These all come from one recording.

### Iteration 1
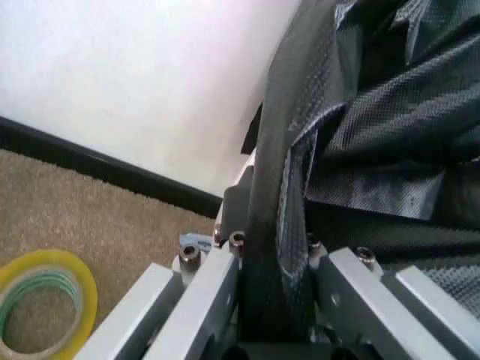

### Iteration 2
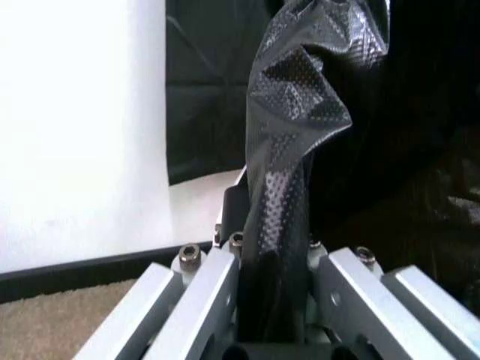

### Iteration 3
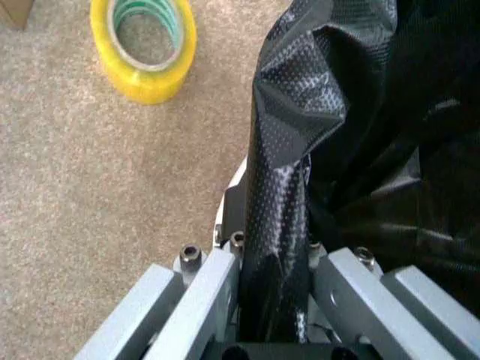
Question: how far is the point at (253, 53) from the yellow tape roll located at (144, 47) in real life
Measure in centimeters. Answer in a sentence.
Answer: The Euclidean distance from the yellow tape roll located at (144, 47) to the point at (253, 53) measures 17.0 centimeters.

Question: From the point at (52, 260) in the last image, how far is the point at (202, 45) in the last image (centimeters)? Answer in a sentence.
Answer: The vector from the point at (52, 260) in the last image to the point at (202, 45) in the last image has a length of 28.2 centimeters.

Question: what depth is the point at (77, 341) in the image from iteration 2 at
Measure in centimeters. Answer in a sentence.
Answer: The range from the camera to the point at (77, 341) in the image from iteration 2 is 40.6 centimeters.

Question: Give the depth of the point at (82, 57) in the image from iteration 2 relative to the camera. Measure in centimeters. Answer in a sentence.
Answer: The distance between the camera and the point at (82, 57) in the image from iteration 2 comes out to 31.7 centimeters.

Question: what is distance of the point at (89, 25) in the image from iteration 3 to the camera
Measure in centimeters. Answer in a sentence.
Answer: In camera coordinates, the point at (89, 25) in the image from iteration 3 has a depth of 29.8 centimeters.

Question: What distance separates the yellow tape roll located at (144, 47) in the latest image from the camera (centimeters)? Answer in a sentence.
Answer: The yellow tape roll located at (144, 47) in the latest image sits 32.5 centimeters from the camera.

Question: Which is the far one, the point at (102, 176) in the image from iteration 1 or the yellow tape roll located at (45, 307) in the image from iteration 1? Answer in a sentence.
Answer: From the camera's viewpoint, the farther of the point at (102, 176) in the image from iteration 1 and the yellow tape roll located at (45, 307) in the image from iteration 1 is the point at (102, 176) in the image from iteration 1.

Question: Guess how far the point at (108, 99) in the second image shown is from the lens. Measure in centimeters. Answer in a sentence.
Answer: The point at (108, 99) in the second image shown is at a depth of 34.8 centimeters.

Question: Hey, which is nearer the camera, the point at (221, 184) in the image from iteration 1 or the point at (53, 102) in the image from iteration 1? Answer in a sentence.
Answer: Comparing how far the point at (221, 184) in the image from iteration 1 and the point at (53, 102) in the image from iteration 1 are from the camera, the nearer is the point at (53, 102) in the image from iteration 1.

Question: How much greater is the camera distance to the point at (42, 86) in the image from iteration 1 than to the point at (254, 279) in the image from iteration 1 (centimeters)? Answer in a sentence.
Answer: Along the optical axis, the point at (42, 86) in the image from iteration 1 lies beyond the point at (254, 279) in the image from iteration 1 by 24.5 centimeters.

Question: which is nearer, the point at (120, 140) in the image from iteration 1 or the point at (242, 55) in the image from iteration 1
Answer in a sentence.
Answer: Looking at the point at (120, 140) in the image from iteration 1 and the point at (242, 55) in the image from iteration 1, the camera sits closer to the point at (242, 55) in the image from iteration 1.

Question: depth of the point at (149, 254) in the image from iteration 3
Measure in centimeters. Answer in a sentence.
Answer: Along the camera's viewing axis, the point at (149, 254) in the image from iteration 3 is 30.2 centimeters out.

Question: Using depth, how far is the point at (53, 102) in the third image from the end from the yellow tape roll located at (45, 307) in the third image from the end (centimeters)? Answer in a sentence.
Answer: Between the point at (53, 102) in the third image from the end and the yellow tape roll located at (45, 307) in the third image from the end, the distance is 21.7 centimeters.

